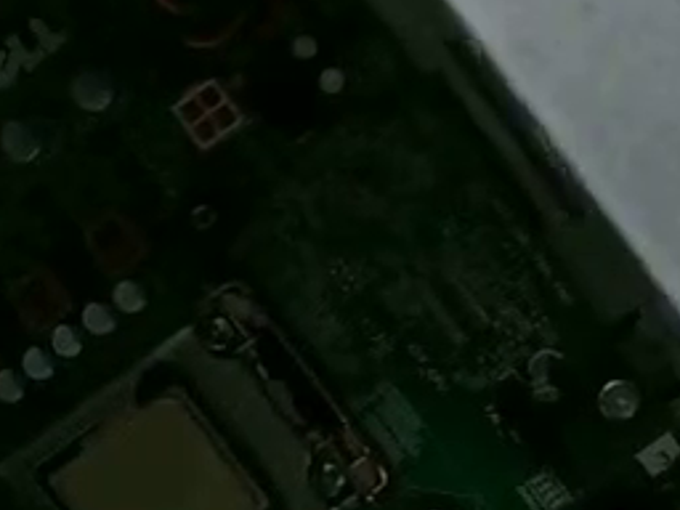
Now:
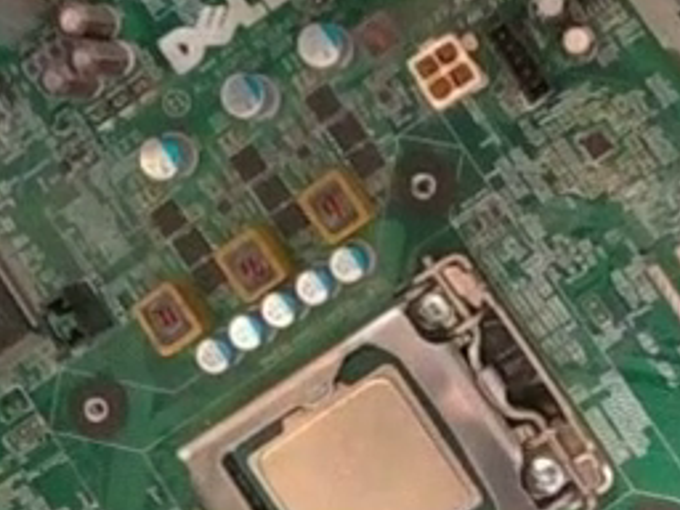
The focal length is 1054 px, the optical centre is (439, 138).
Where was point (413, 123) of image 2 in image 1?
[190, 158]
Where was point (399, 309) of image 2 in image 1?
[188, 330]
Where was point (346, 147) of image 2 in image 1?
[128, 183]
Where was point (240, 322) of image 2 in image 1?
[32, 354]
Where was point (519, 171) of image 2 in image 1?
[292, 200]
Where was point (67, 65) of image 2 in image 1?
out of view
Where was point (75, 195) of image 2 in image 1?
out of view
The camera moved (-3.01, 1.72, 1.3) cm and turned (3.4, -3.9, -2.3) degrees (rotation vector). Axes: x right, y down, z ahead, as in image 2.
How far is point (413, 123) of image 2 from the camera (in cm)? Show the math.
In image 1: (190, 158)
Lens distortion: small
With the camera's turn undone = (190, 158) rotated by (-3.4, 3.9, 2.3) degrees = (262, 212)
Disparity in x = 262 - 413 = -151 px
Pixels from centre = 262 - 439 = -177 px
Depth = (focal length × move right - pixels from centre × move ahead) / disparity = (1054 × (-3.01) - (-177) × 1.3) / (-151) = (-3172.54 - (-230.1)) / (-151) = -2942.44 / (-151) = 19.5 cm
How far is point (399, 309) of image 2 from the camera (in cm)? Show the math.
In image 1: (188, 330)
Lens distortion: small
With the camera's turn undone = (188, 330) rotated by (-3.4, 3.9, 2.3) degrees = (251, 383)
Disparity in x = 251 - 399 = -148 px
Pixels from centre = 251 - 439 = -188 px
Depth = (focal length × move right - pixels from centre × move ahead) / disparity = (1054 × (-3.01) - (-188) × 1.3) / (-148) = (-3172.54 - (-244.4)) / (-148) = -2928.14 / (-148) = 19.8 cm
